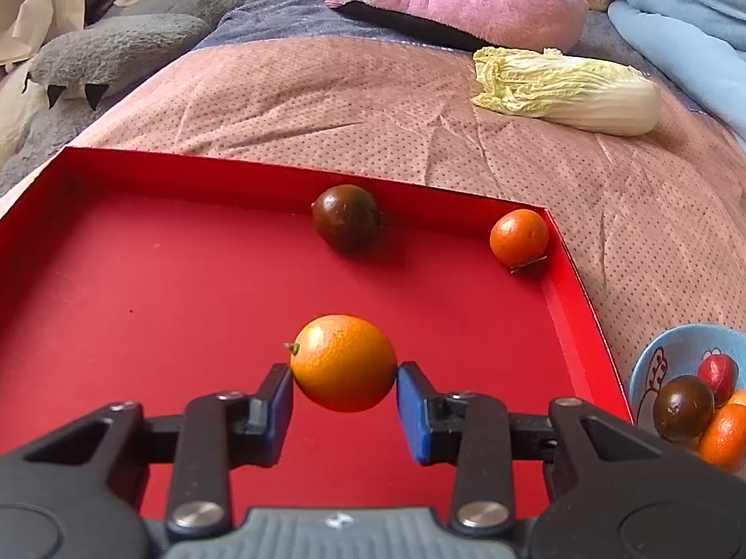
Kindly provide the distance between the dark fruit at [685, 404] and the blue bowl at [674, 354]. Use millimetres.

53

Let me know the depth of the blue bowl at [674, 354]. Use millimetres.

248

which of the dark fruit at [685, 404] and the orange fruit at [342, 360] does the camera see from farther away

dark fruit

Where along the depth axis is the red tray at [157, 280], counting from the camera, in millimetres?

257

